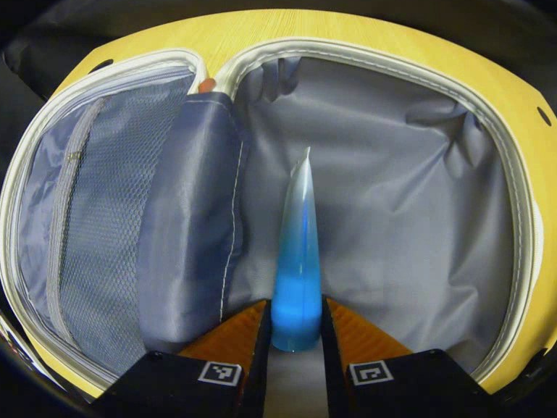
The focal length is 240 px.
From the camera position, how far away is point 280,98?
0.156m

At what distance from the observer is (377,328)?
0.311ft

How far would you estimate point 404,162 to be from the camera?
151 mm

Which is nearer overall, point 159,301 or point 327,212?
point 159,301

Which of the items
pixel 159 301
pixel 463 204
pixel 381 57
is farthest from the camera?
pixel 463 204

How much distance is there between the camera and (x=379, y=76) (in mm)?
124

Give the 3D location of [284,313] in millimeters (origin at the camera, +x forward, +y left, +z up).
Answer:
(117, -2, -66)

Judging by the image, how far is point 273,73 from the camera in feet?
0.434

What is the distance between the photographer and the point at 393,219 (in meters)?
0.144

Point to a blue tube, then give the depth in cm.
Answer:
[297,262], 12.4 cm

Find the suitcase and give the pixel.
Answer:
(389, 233)

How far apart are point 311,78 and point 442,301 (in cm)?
21.2

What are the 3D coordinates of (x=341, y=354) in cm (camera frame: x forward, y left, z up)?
(7.6, -2.4, -7.0)

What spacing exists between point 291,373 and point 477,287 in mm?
151

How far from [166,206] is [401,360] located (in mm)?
116

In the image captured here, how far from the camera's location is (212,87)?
0.105 meters

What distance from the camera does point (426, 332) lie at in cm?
12.2

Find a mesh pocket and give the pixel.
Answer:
(106,233)

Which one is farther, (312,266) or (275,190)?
(275,190)

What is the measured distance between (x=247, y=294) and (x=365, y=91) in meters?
0.177

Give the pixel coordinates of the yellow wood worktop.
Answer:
(555, 182)
